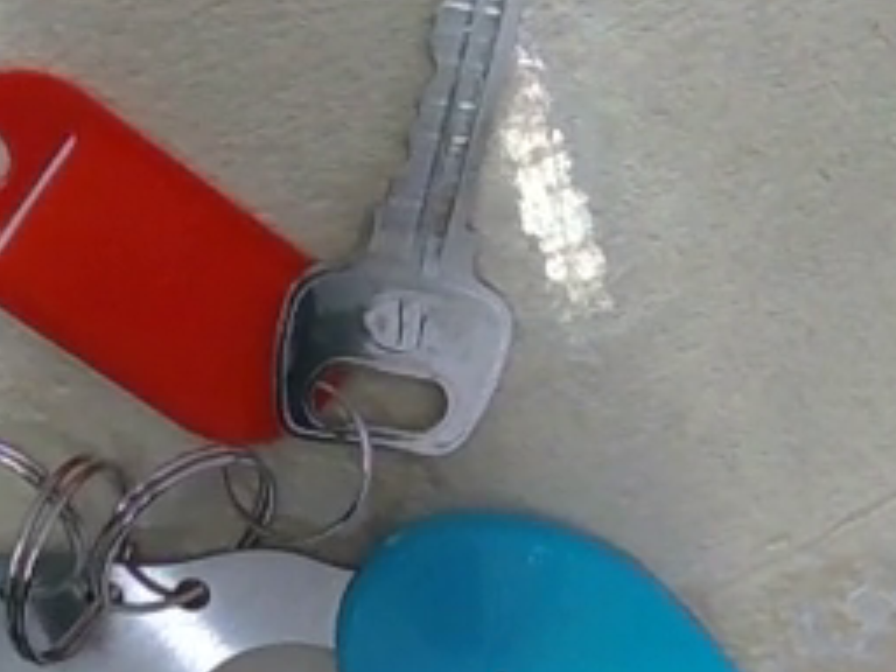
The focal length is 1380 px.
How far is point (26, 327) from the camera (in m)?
0.143
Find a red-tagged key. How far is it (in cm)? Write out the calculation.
Location: (64, 215)
Opposite edges: (57, 341), (179, 162)
Size in pixels = sqrt((179 - 57)^2 + (341 - 162)^2) = 217 px
Physical size: about 2.2 cm
Distance = focal length * physical size / size in pixels = 1380 * 2.2 / 217 = 14.0 cm
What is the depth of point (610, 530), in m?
0.158
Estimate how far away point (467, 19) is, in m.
0.129
